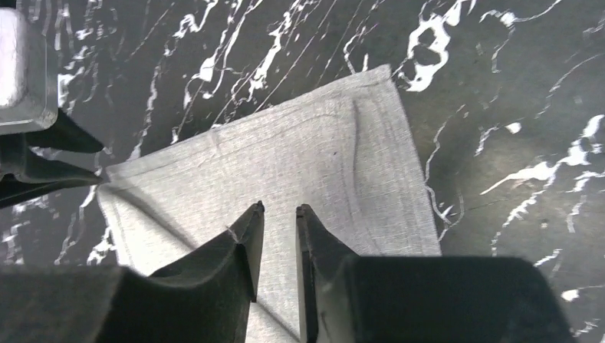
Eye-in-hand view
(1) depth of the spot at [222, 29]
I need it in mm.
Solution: About 249 millimetres from the camera.
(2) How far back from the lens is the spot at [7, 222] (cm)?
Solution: 38.3 centimetres.
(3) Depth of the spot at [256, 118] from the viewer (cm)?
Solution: 24.0 centimetres.
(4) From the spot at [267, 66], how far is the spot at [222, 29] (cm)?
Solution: About 5.0 centimetres apart.
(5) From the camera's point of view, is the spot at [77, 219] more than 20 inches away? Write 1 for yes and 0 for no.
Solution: 0
